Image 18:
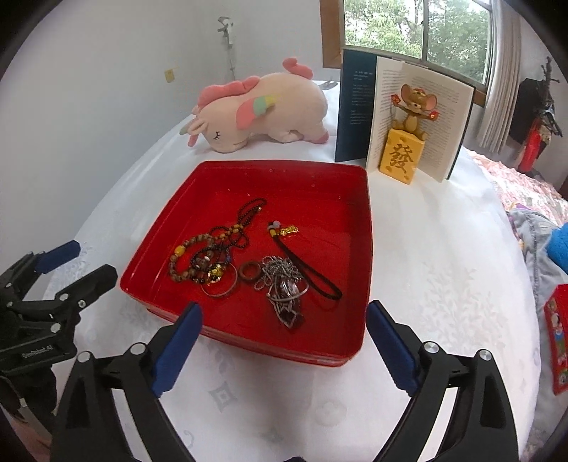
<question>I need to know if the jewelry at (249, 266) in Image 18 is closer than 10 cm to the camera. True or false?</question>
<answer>false</answer>
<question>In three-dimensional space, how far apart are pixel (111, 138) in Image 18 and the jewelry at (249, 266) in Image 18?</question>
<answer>~120.1 cm</answer>
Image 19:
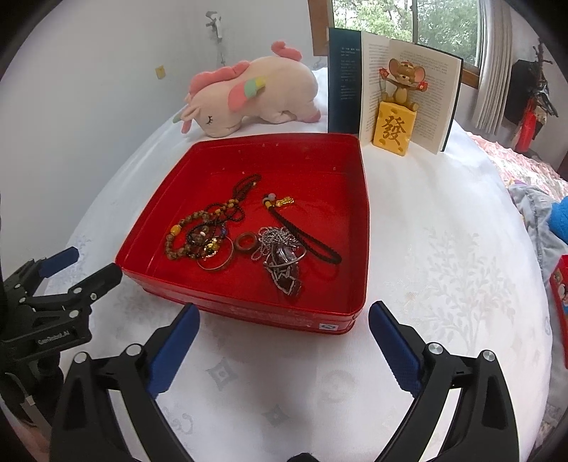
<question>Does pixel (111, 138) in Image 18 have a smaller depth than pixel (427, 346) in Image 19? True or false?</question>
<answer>false</answer>
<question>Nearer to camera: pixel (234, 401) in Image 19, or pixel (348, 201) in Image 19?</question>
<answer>pixel (234, 401) in Image 19</answer>
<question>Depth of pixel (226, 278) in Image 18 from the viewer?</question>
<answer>~25.7 cm</answer>
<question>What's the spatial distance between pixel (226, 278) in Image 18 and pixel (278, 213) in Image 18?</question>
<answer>~12.1 cm</answer>
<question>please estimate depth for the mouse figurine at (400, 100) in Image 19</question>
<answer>~27.1 cm</answer>
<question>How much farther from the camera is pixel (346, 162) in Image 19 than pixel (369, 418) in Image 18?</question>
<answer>13.7 cm</answer>
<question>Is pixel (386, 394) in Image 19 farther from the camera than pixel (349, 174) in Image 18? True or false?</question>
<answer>false</answer>
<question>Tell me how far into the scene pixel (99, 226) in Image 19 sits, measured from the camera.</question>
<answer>~34.2 cm</answer>
